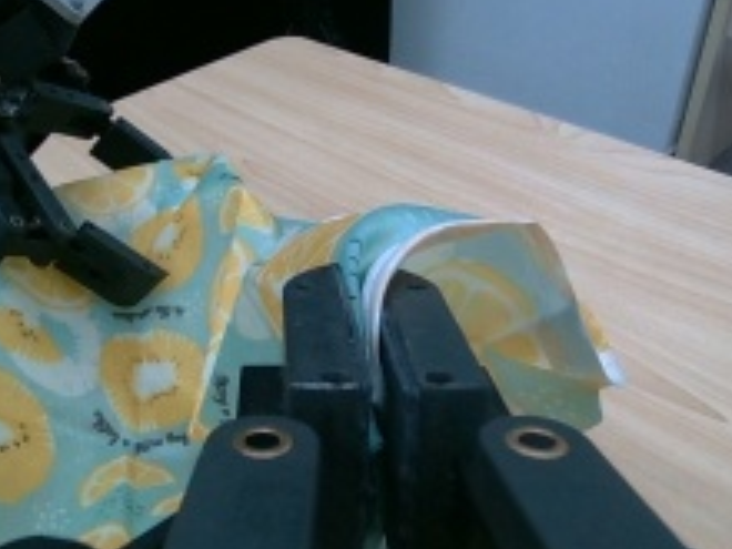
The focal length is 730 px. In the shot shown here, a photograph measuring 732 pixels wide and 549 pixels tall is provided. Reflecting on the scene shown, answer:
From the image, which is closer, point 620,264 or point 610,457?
point 610,457

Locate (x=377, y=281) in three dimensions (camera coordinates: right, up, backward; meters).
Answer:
(0.001, -0.001, -0.112)

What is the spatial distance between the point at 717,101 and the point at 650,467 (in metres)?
1.34

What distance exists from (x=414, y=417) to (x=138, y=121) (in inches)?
20.66

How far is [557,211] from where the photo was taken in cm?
43.5

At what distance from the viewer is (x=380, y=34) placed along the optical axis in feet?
5.19

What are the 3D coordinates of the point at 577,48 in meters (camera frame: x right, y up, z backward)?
(0.404, 0.439, -1.450)

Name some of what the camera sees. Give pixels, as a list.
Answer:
- cloth [420,257]

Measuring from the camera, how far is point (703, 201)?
0.44 metres

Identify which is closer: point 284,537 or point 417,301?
point 284,537

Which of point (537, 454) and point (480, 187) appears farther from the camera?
point (480, 187)

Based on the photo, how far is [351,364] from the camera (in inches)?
3.29

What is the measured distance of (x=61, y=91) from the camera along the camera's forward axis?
12.14 inches

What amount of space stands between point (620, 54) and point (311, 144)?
109.3 cm

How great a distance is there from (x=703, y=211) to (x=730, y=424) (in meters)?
0.16

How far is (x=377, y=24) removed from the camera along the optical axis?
5.145ft

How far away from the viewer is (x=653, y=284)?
38.1 centimetres

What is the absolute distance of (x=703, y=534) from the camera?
0.887 ft
